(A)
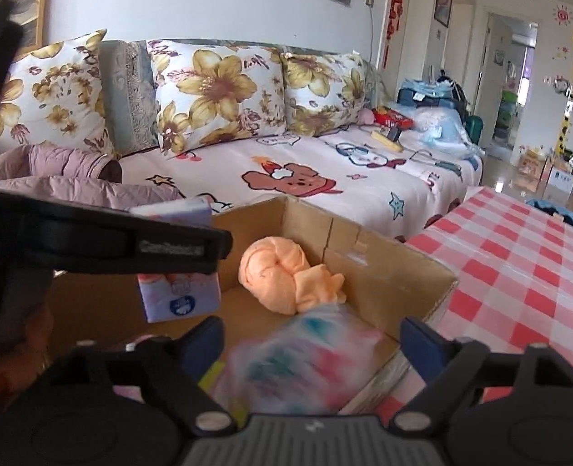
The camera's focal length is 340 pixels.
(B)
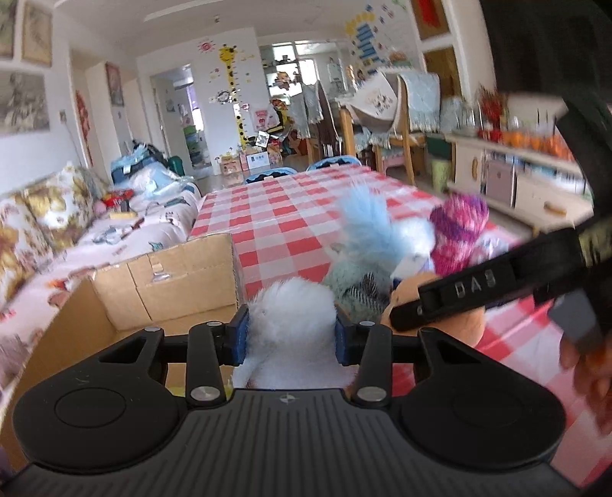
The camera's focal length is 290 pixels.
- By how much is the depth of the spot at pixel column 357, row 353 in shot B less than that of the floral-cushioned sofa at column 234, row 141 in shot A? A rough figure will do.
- 101 cm
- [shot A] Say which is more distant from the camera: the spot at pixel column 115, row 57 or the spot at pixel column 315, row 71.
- The spot at pixel column 315, row 71
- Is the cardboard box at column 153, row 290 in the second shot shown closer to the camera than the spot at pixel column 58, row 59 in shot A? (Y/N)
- Y
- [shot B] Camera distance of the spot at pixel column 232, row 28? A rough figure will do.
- Approximately 324 cm
